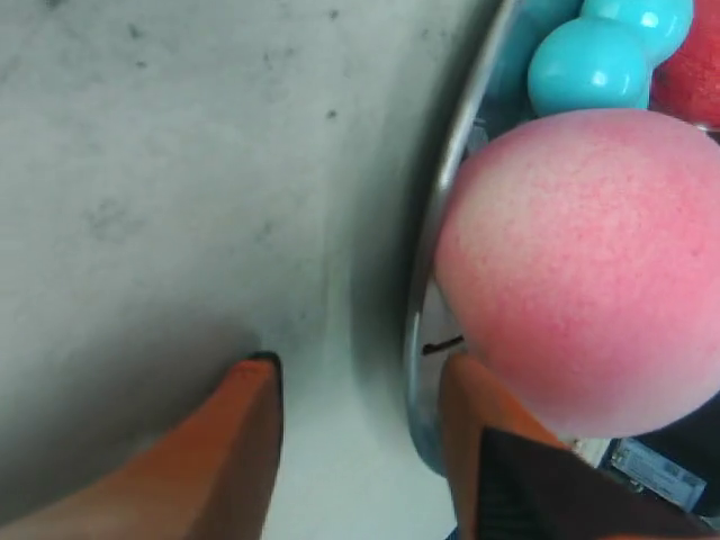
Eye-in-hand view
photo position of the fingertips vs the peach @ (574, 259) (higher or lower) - lower
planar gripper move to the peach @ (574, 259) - 4.0cm to the right and 3.1cm up
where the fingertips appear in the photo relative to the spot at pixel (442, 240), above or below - below
